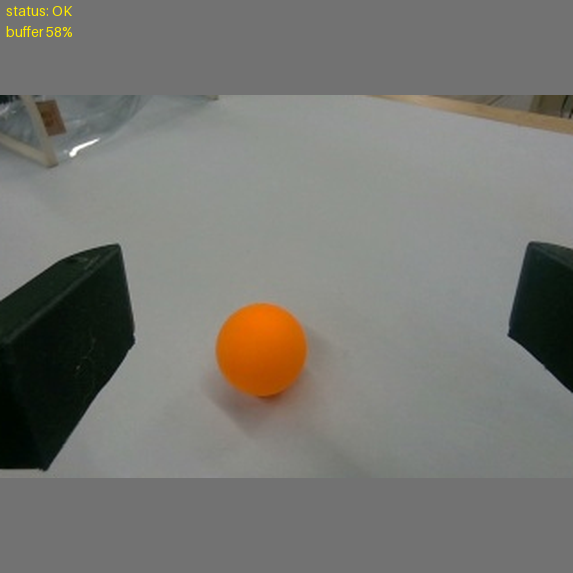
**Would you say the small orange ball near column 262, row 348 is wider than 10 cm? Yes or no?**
No.

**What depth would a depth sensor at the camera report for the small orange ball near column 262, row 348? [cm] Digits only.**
15.9

